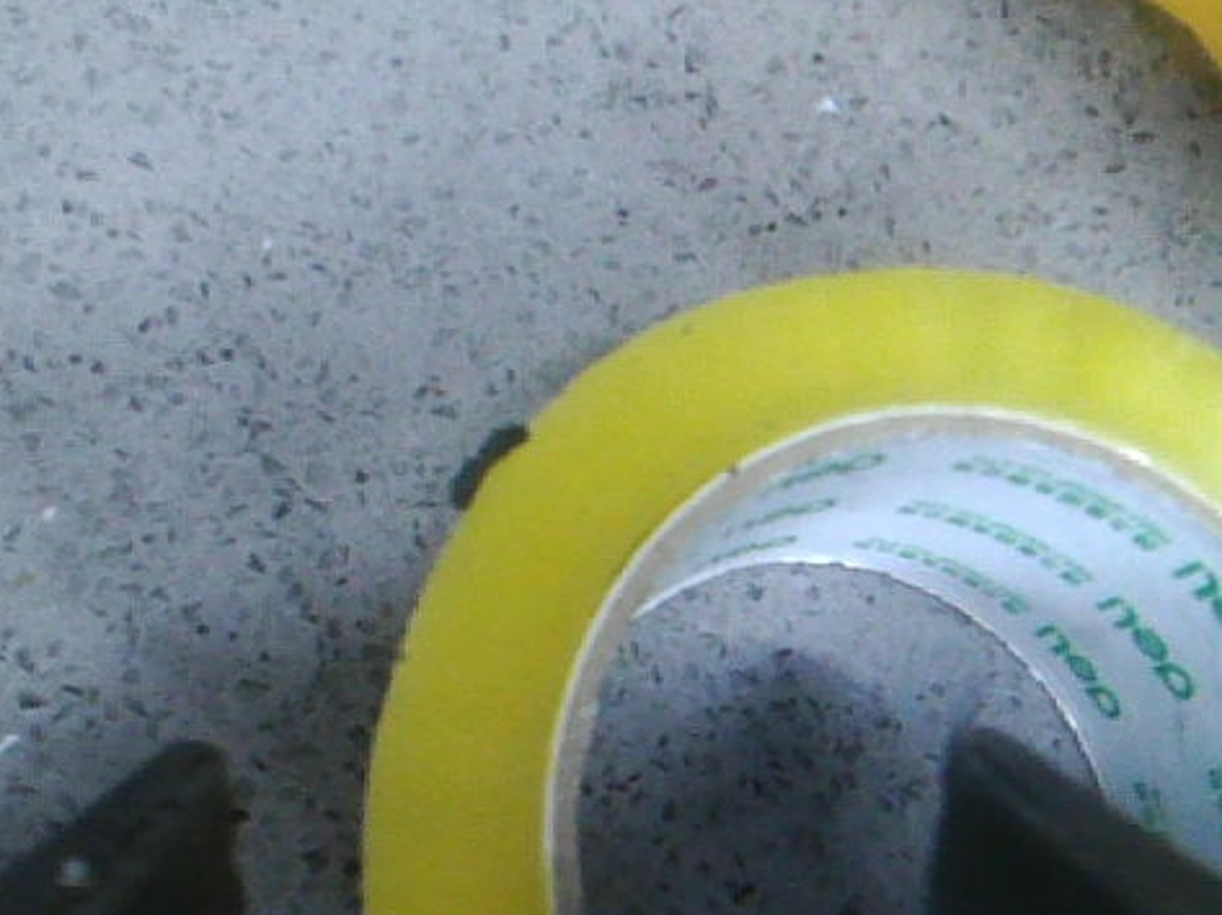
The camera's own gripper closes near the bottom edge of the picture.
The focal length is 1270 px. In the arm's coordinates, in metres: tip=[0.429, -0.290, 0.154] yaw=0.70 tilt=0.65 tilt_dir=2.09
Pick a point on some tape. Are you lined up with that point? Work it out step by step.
Tape: pixel (492, 735)
Where the gripper would land if lowered straight down: (578, 887)
Gap right in the picture ~ -0.010 m
Gap up in the picture ~ 0.013 m
Picture right, in the arm's axes = (cos(yaw), sin(yaw)) = (cos(0.70), sin(0.70)) = (0.765, 0.644)
Picture up, in the arm's axes = (-sin(yaw), cos(yaw)) = (-0.644, 0.765)
Move = gap right * picture right + gap up * picture up = -0.010 * (0.765, 0.644) + 0.013 * (-0.644, 0.765) = (-0.016, 0.004) m
Target = tip + move = (0.429, -0.290) + (-0.016, 0.004) = (0.413, -0.286) m
Length of the move = sqrt((-0.016)**2 + 0.004**2) = 0.016 m
Lined up (within 0.02 m)? 0.016 < 0.02, so yes
